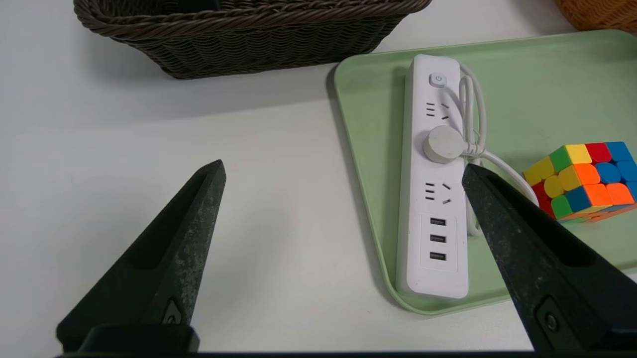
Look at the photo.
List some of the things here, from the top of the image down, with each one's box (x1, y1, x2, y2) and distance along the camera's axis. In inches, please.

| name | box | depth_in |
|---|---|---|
| dark brown wicker basket | [74, 0, 431, 79] | 11.0 |
| green tray | [334, 30, 637, 315] | 14.1 |
| white power strip | [396, 55, 468, 298] | 9.7 |
| colorful rubik's cube | [524, 142, 637, 222] | 9.9 |

